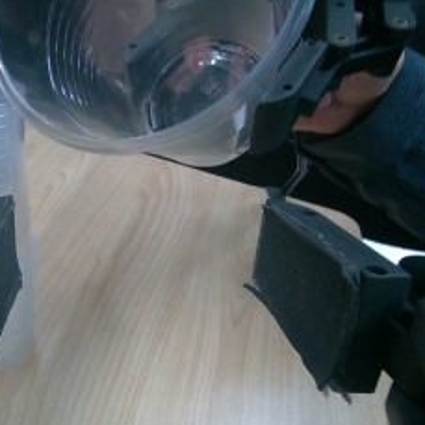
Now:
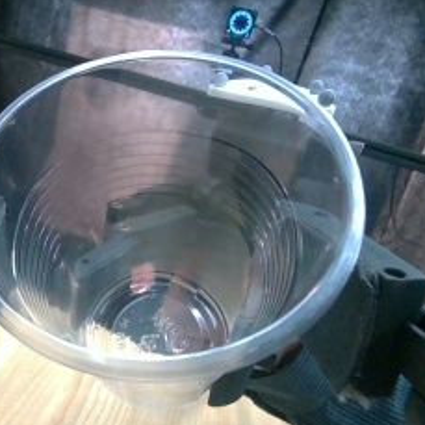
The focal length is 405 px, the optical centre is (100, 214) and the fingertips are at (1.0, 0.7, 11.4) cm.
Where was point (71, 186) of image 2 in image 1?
out of view
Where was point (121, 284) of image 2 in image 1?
[173, 60]
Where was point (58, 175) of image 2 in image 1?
out of view
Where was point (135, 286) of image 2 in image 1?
[191, 60]
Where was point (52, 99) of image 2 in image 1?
out of view
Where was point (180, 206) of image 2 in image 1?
out of view
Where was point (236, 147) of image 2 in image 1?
out of view
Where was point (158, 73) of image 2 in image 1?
out of view
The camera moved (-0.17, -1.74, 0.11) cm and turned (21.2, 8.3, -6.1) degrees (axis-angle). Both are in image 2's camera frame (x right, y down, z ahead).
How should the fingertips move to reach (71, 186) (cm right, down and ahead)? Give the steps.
In image 1: out of view, so can't triangulate
Depth ≈ 13.0 cm
Right of the camera = (x - centre x) * depth / focal length = (71 - 100) * 13.0 / 405 = -0.9 cm
Down from the camera = (y - centre y) * depth / focal length = (186 - 214) * 13.0 / 405 = -0.9 cm
From the fingertips = (right, down, depth) - fingertips = (-0.9, -0.9, 13.0) - (1.0, 0.7, 11.4) = (-1.9, -1.6, 1.6) cm
Between the fingers? no
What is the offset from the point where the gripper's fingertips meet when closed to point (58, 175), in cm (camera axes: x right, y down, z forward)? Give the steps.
In image 1: out of view, so can't triangulate
Depth ≈ 12.3 cm
Right of the camera = (x - centre x) * depth / focal length = (58 - 100) * 12.3 / 405 = -1.3 cm
Down from the camera = (y - centre y) * depth / focal length = (175 - 214) * 12.3 / 405 = -1.2 cm
From the fingertips = (right, down, depth) - fingertips = (-1.3, -1.2, 12.3) - (1.0, 0.7, 11.4) = (-2.3, -1.9, 0.9) cm
Between the fingers? maybe
